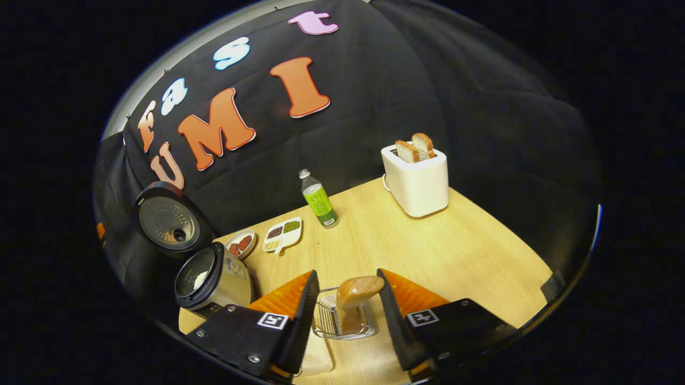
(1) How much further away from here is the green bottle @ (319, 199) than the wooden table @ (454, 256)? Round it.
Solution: About 0.22 meters.
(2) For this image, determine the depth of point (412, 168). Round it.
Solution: About 0.34 meters.
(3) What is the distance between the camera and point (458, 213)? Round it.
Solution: About 0.37 meters.
